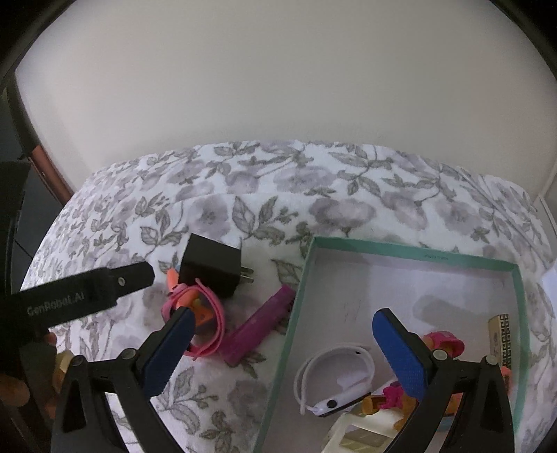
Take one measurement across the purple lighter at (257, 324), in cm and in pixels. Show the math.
True span ≈ 2.1 cm
Edges: (250, 316), (267, 335)
Apparent span = √((267 - 250)² + (335 - 316)²) = 25 px
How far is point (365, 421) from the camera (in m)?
0.093
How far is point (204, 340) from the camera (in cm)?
16.4
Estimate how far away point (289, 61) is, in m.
0.242
